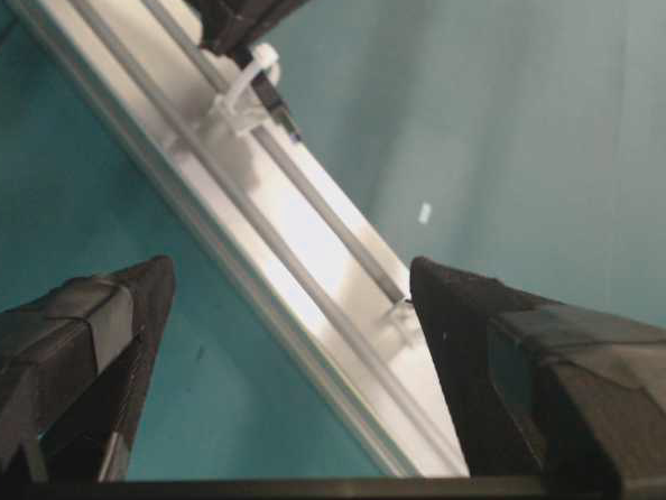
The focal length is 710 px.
Taking depth into account, what's the distance between the spot at pixel (231, 74) and the spot at pixel (216, 302)? [cm] Reply in plain English.
It comes to 10.5 cm.
Say the depth of the spot at pixel (231, 74). [cm] Reply in plain English.
I'd say 32.6 cm.
Between the spot at pixel (362, 306) and the spot at pixel (635, 66), what's closest to the camera? Reply in plain English.
The spot at pixel (362, 306) is nearer the lens.
